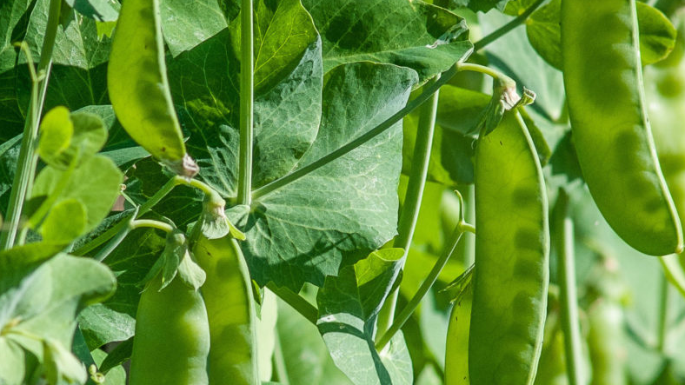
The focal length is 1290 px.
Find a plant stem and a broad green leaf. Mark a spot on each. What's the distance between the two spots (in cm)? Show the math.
Plant stem: at (245, 49), depth: about 29.3 cm
Broad green leaf: at (320, 195), depth: about 31.6 cm
Gap in the image plane: about 3.7 cm
Depth gap = 31.6 - 29.3 = 2.3 cm
Straight-line distance = sqrt(gap in the image plane^2 + depth gap^2) = sqrt(3.7^2 + 2.3^2) = 4.4 cm
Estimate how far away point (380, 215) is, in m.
0.314
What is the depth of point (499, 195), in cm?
31.6
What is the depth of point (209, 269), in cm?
29.5
